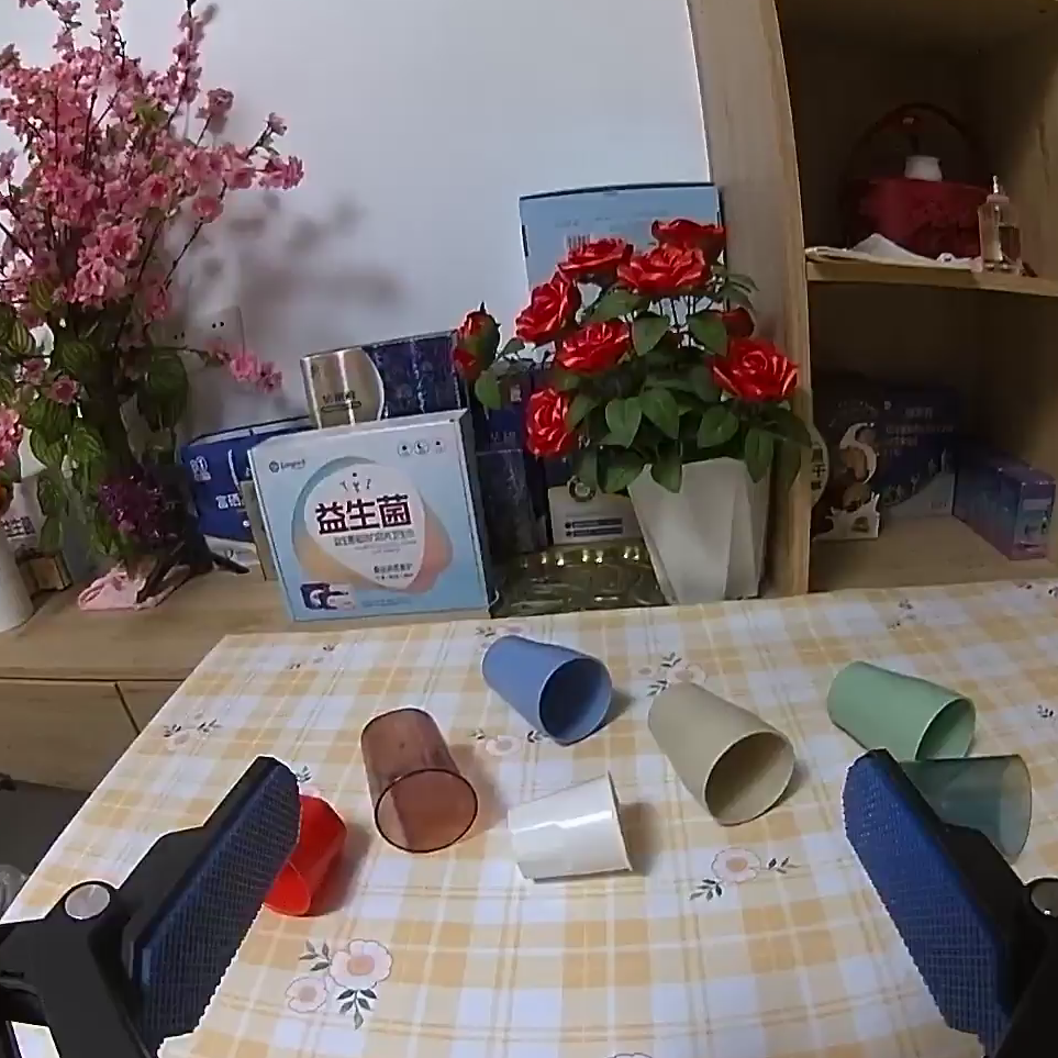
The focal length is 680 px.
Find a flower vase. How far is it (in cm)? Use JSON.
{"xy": [703, 531], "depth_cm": 69.3}
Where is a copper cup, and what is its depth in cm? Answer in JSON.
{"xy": [422, 803], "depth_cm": 40.7}
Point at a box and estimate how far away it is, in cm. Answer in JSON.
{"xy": [374, 511], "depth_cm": 77.2}
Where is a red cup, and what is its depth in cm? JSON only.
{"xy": [294, 892], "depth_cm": 35.7}
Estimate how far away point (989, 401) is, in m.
0.877
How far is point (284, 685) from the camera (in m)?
0.633
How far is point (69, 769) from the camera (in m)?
0.826
